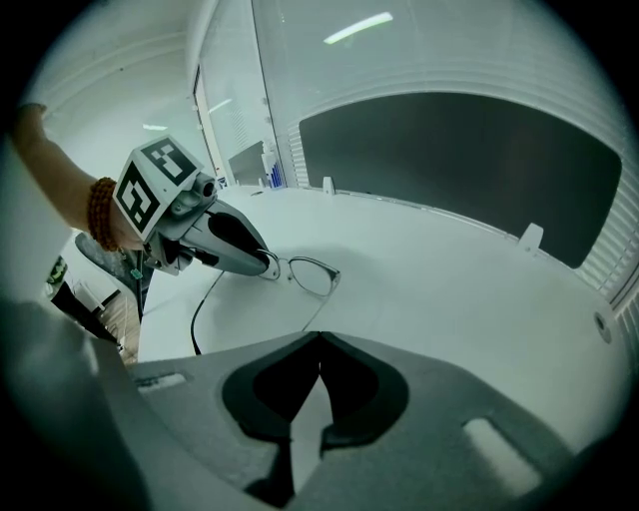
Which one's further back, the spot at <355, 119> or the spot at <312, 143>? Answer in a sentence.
It would be the spot at <312, 143>.

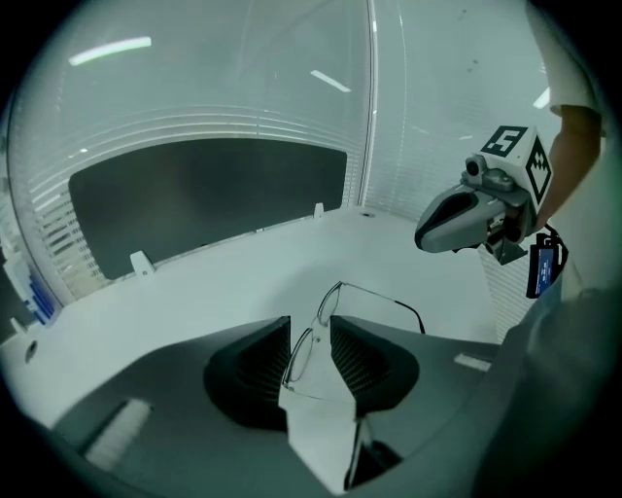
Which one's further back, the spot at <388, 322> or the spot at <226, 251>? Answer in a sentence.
It would be the spot at <226, 251>.

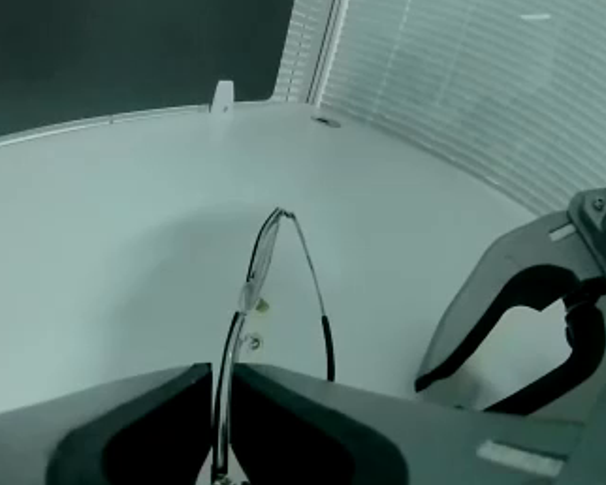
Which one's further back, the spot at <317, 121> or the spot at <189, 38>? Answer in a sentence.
It would be the spot at <317, 121>.

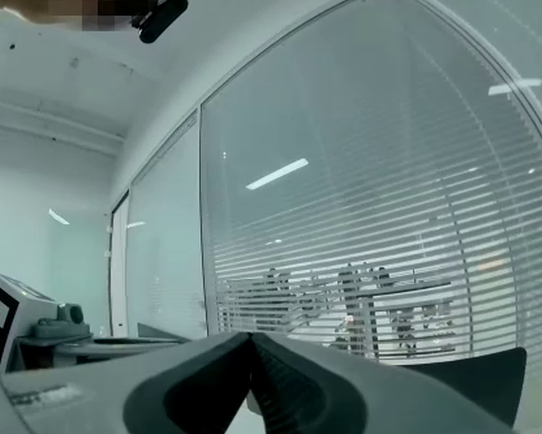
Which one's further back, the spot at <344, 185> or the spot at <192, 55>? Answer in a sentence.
It would be the spot at <192, 55>.

